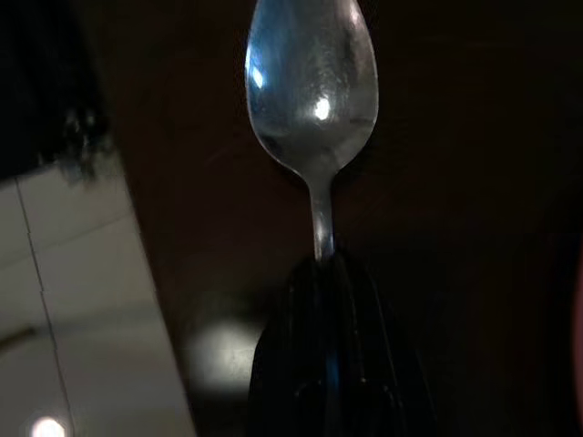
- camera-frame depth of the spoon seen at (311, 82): 110 millimeters.
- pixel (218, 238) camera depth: 124 millimeters.
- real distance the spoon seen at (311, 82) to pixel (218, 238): 58 millimeters.
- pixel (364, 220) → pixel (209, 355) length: 67 millimeters.
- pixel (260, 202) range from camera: 123 millimeters.
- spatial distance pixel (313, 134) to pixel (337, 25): 33 millimeters.
